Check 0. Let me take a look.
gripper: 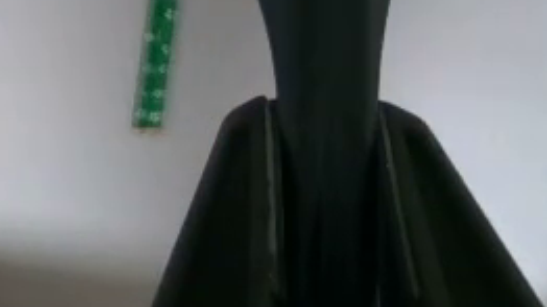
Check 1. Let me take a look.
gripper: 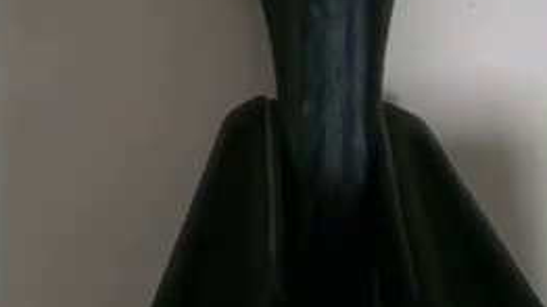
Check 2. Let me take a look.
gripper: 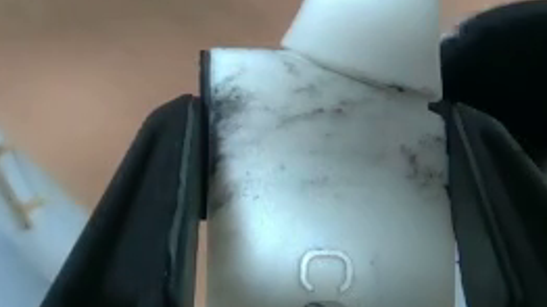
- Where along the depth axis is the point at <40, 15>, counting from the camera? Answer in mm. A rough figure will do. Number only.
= 589
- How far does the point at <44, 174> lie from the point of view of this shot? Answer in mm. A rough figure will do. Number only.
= 483
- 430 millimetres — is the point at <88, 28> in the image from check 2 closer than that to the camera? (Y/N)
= N.
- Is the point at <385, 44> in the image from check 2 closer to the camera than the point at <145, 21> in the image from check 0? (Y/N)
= Y.
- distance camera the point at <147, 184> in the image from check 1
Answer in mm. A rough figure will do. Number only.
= 148
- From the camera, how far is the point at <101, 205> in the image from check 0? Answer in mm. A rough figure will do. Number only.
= 375
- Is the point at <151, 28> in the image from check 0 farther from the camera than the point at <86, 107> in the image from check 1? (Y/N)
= Y.
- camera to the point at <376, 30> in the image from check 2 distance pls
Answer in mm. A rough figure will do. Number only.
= 135
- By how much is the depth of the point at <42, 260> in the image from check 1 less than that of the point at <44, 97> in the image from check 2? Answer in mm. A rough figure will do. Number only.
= 379
